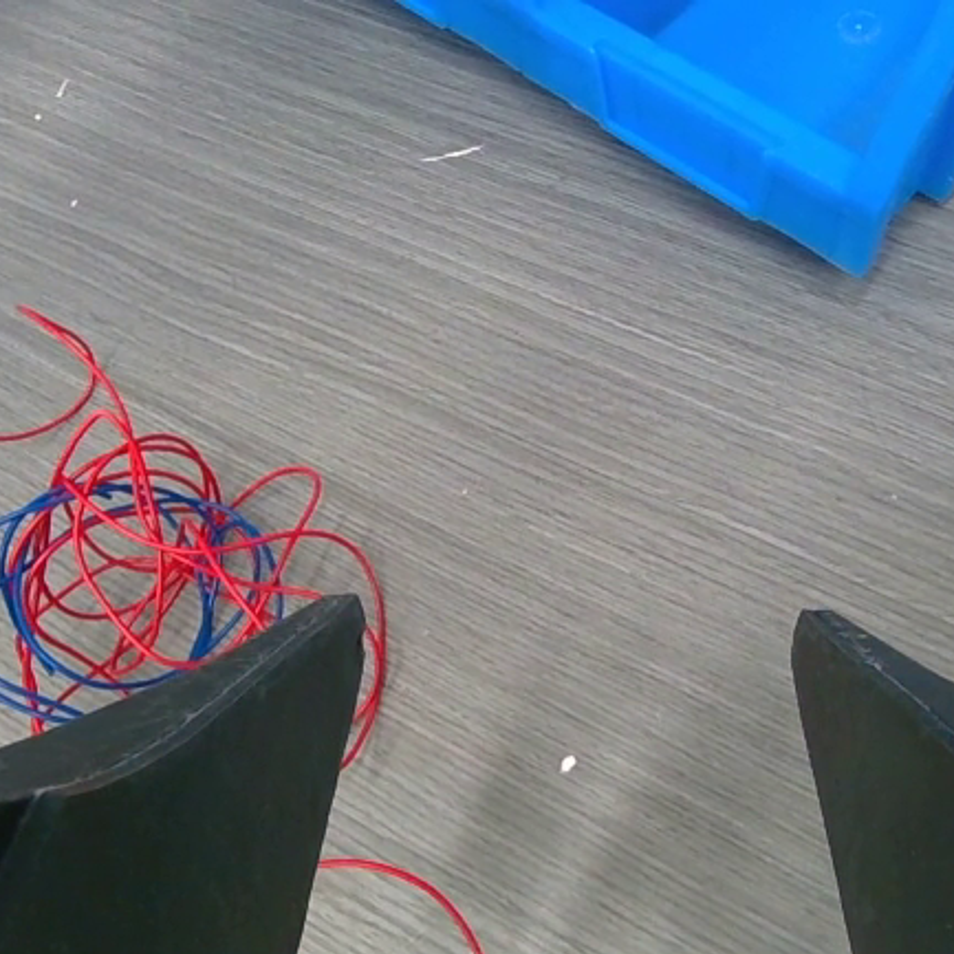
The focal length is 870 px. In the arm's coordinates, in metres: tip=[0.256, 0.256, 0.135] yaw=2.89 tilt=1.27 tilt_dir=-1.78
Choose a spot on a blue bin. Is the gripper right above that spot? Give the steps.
Blue bin: at (891, 111)
Where the gripper would land: (625, 741)
Offset right in the picture ≈ 0.081 m
Offset up in the picture ≈ 0.155 m
Picture right, in the arm's axes = (cos(yaw), sin(yaw)) = (cos(2.89), sin(2.89)) = (-0.969, 0.249)
Picture up, in the arm's axes = (-sin(yaw), cos(yaw)) = (-0.249, -0.969)
Move = offset right · picture right + offset up · picture up = 0.081 · (-0.969, 0.249) + 0.155 · (-0.249, -0.969) = (-0.117, -0.130) m
New position = tip + move = (0.256, 0.256) + (-0.117, -0.130) = (0.139, 0.126) m
Length of the move = √((-0.117)² + (-0.130)²) = 0.175 m
Lined up (within 0.02 m)? 0.175 ≥ 0.02, so no
